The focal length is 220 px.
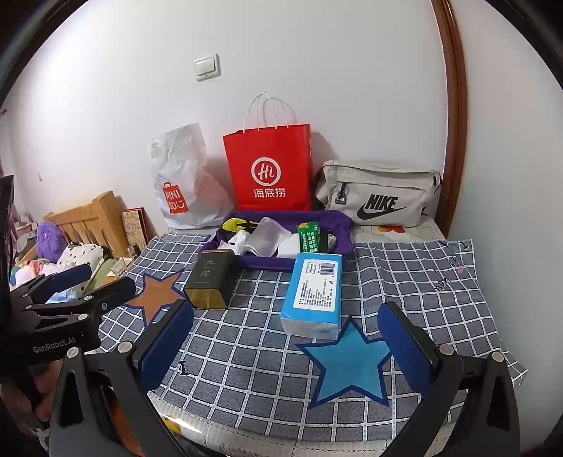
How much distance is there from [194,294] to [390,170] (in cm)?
56.7

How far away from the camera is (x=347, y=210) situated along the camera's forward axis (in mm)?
585

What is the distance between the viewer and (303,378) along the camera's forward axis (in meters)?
0.28

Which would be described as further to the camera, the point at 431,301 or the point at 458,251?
the point at 458,251

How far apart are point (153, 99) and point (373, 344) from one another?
0.99 meters

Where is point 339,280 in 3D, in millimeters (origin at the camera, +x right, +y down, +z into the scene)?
(92, 70, 362)

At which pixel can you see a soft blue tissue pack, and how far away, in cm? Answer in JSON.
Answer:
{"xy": [313, 289], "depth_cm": 35.0}

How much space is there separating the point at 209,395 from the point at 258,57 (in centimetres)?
83.2

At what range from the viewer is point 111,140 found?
0.69 metres

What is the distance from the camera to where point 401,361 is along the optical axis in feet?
0.25

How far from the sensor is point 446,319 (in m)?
0.30

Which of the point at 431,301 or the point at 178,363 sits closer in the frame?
the point at 178,363

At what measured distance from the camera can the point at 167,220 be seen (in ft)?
2.21

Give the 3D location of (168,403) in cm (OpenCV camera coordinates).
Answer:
(-18.5, 25.8, 22.8)

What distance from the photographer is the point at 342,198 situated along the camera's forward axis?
58.4cm

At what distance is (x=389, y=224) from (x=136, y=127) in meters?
1.01

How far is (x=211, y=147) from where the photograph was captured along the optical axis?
26.74 inches

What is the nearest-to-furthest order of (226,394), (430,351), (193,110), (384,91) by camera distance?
(430,351), (226,394), (384,91), (193,110)
